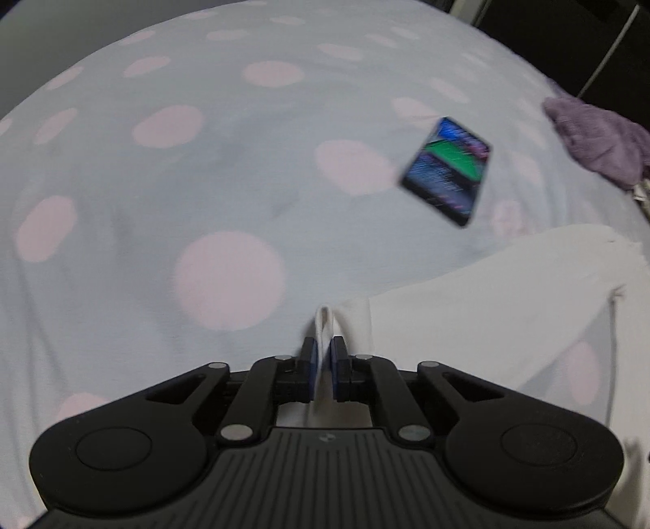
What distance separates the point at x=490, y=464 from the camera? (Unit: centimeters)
4.6 centimeters
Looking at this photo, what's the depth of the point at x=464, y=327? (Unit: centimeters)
21.3 centimeters
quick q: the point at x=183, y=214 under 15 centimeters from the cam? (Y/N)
N
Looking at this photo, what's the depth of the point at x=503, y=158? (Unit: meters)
0.339 meters
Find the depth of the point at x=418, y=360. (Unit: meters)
0.195 meters
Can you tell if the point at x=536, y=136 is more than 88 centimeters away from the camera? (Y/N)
N
